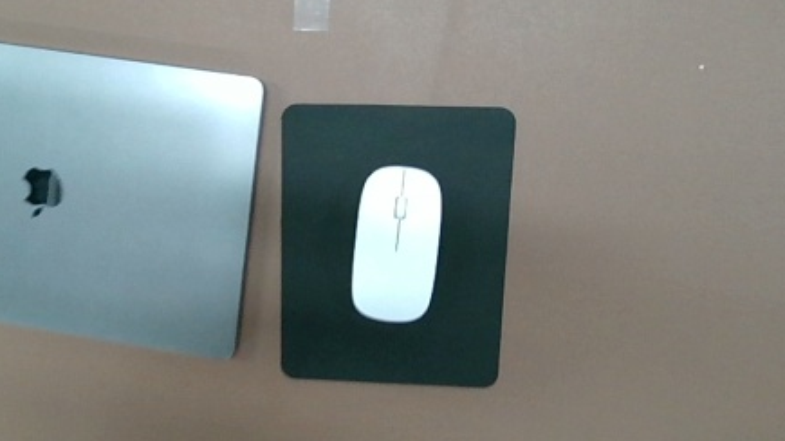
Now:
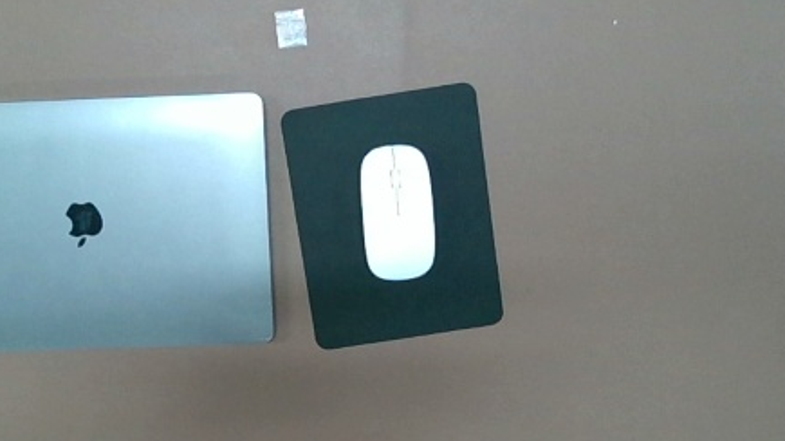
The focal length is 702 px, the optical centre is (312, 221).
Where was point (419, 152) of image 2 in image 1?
[434, 181]
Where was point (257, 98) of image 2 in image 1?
[258, 84]
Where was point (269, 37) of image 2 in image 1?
[285, 14]
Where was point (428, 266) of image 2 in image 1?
[420, 312]
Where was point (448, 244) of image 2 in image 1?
[448, 291]
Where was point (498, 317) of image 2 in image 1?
[492, 380]
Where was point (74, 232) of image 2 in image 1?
[31, 199]
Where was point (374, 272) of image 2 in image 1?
[358, 306]
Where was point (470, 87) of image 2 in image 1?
[509, 114]
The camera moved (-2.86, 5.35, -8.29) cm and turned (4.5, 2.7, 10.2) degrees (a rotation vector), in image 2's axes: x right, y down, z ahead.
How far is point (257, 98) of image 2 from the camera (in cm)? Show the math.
Match in image 1: (258, 84)
Lens distortion: small
With the camera's turn undone = (258, 84) rotated by (-4.5, -2.7, -10.2) degrees = (207, 154)
Shift in y = 154 − 98 = 56 px
Pixels from centre = 154 − 221 = -67 px
Depth = (focal length × move down − pixels from centre × move ahead) / shift = (702 × 5.35 − (-67) × (-8.29)) / 56 = (3755.7 − 555.43) / 56 = 3200.27 / 56 = 57.1 cm
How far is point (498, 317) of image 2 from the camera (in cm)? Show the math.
Match in image 1: (492, 380)
Lens distortion: small
With the camera's turn undone = (492, 380) rotated by (-4.5, -2.7, -10.2) degrees = (491, 405)
Shift in y = 405 − 317 = 88 px
Pixels from centre = 405 − 221 = 184 px
Depth = (focal length × move down − pixels from centre × move ahead) / shift = (702 × 5.35 − 184 × (-8.29)) / 88 = (3755.7 − (-1525.36)) / 88 = 5281.06 / 88 = 60.0 cm
